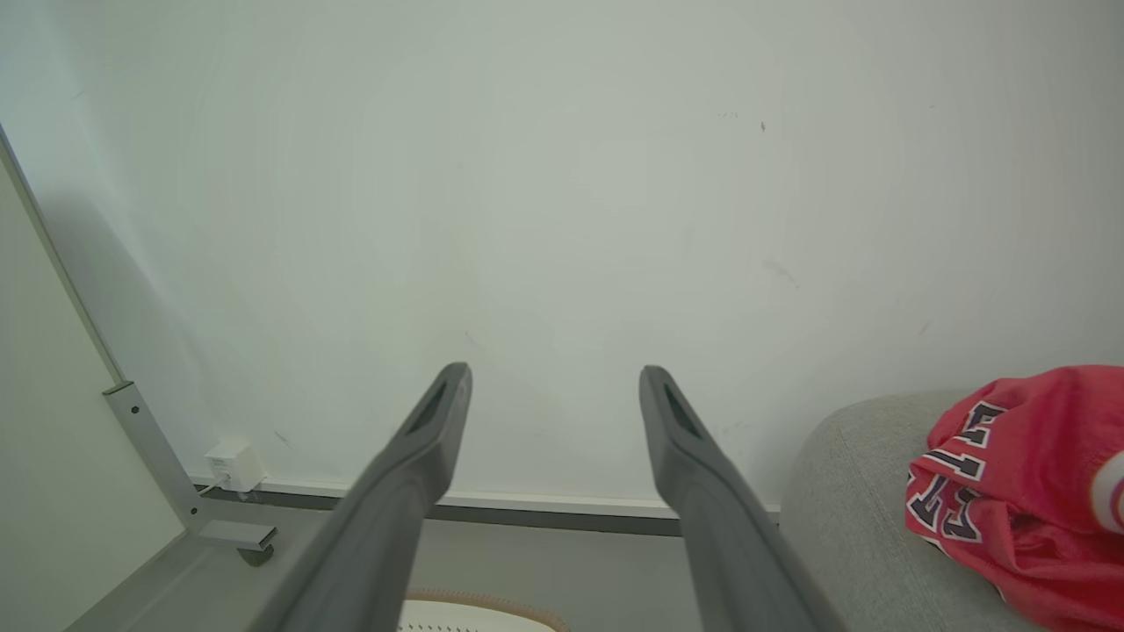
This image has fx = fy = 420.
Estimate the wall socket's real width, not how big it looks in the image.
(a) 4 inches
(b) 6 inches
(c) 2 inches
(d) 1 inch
(a)
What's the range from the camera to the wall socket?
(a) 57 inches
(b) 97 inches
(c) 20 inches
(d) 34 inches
(d)
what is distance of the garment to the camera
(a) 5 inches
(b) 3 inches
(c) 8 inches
(c)
